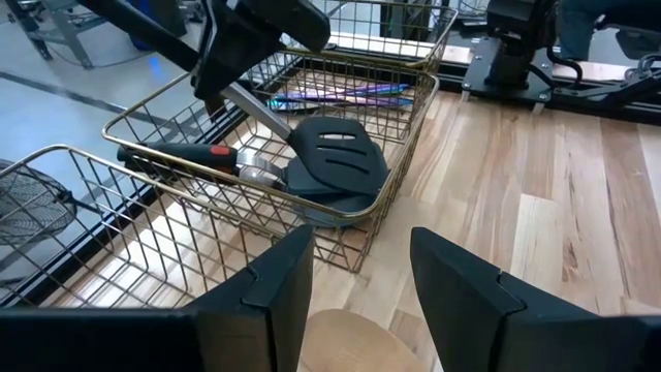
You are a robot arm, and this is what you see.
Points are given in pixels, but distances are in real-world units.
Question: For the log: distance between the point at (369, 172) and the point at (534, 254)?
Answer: 188 millimetres.

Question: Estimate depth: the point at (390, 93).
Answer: 569 millimetres.

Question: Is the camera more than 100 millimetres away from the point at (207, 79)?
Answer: Yes.

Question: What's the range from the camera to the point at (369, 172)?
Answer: 364 millimetres.

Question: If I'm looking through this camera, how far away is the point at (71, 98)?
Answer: 2460 millimetres.

